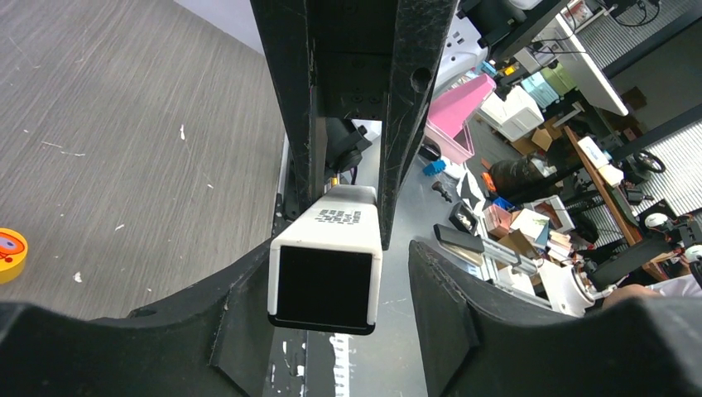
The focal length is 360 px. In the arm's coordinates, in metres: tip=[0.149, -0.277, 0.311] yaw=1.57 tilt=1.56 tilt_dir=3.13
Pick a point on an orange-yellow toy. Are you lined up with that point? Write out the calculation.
Orange-yellow toy: at (11, 252)
Where the gripper would land if lowered vertically: (343, 243)
Gap right in the image ~ -0.151 m
Gap up in the image ~ 0.073 m, after correcting for the viewing angle (in raw pixels, the point is below the landing spot)
Image right, in the arm's axes = (cos(yaw), sin(yaw)) = (cos(1.57), sin(1.57)) = (0.001, 1.000)
Image up, in the arm's axes = (-sin(yaw), cos(yaw)) = (-1.000, 0.001)
Move = gap right * image right + gap up * image up = -0.151 * (0.001, 1.000) + 0.073 * (-1.000, 0.001) = (-0.073, -0.151) m
Goal = tip + move = (0.149, -0.277) + (-0.073, -0.151) = (0.076, -0.428) m
Distance to move = sqrt((-0.073)**2 + (-0.151)**2) = 0.168 m
Lined up (within 0.02 m)? 0.168 >= 0.02, so no
